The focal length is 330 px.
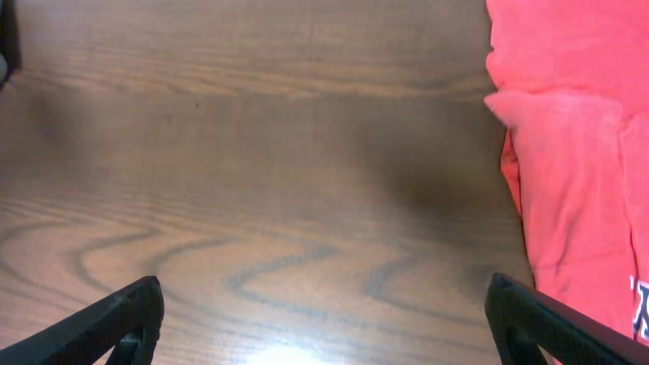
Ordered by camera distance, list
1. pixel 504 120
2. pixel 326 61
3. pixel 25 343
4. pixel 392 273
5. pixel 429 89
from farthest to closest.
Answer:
pixel 326 61 > pixel 429 89 > pixel 504 120 > pixel 392 273 > pixel 25 343

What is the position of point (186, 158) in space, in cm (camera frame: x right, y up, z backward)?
(-16.0, 2.6, -38.9)

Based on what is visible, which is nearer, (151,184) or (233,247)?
(233,247)

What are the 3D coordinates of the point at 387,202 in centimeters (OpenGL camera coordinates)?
(6.9, -2.2, -34.1)

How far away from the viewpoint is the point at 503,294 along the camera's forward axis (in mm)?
86

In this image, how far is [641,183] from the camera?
1.018 feet

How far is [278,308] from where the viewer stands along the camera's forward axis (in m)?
0.32

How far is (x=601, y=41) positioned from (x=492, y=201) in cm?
22.3

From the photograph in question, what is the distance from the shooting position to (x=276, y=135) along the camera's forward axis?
0.38 metres

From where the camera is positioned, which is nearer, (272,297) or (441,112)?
(272,297)

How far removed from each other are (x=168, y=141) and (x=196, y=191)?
0.08 metres

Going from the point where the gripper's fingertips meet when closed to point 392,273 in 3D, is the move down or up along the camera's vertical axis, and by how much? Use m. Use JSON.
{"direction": "down", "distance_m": 0.055}

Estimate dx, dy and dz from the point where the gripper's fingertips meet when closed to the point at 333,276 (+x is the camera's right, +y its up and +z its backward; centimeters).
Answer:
(1.2, -5.9, -23.0)

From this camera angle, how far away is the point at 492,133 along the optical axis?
350mm

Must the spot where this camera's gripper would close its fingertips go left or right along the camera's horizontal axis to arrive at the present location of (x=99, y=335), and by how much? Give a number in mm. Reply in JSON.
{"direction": "left", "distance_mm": 48}

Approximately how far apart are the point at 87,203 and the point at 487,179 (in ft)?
1.48

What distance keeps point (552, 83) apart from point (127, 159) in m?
0.49

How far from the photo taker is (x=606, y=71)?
1.135 feet

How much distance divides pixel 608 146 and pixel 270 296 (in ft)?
1.20

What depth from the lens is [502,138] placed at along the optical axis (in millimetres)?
347

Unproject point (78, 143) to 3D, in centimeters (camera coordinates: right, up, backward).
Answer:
(-31.1, 4.8, -41.8)

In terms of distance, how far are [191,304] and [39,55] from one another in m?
0.44

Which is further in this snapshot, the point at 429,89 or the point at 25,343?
the point at 429,89

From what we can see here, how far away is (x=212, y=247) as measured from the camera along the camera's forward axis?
350 mm

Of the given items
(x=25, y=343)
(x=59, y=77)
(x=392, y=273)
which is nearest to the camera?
(x=25, y=343)

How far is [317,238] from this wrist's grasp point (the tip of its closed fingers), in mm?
245

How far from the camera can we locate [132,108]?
42.3 cm
